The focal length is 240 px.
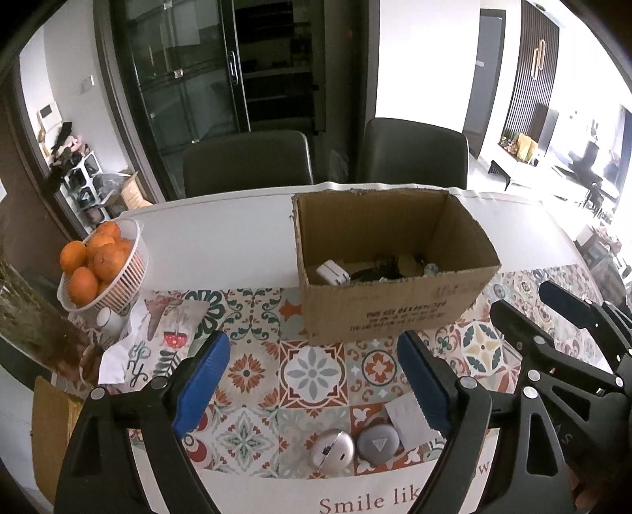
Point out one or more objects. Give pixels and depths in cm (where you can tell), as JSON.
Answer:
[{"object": "white charger", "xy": [332, 272], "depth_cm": 33.6}, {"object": "figurine", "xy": [431, 269]}]

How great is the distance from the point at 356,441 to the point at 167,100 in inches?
68.24

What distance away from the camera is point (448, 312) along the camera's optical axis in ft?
0.948

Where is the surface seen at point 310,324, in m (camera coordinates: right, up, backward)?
(-0.003, -0.061, -0.265)

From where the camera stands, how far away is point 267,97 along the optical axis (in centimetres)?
244.7

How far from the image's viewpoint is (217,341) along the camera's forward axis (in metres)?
0.103

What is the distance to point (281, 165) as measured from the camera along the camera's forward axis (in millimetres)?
582

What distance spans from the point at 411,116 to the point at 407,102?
9.3cm

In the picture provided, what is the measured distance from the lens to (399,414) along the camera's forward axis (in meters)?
0.248

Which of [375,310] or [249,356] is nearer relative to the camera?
[375,310]

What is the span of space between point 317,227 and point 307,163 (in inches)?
12.52

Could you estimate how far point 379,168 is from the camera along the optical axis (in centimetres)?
70.8

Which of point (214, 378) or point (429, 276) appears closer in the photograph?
point (214, 378)

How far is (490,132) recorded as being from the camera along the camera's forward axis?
188.6 centimetres

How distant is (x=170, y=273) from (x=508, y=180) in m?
2.859

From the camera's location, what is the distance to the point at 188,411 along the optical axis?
2.60 inches

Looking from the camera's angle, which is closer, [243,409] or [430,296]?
[430,296]

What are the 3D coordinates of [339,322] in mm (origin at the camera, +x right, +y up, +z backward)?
(29, -60, -265)
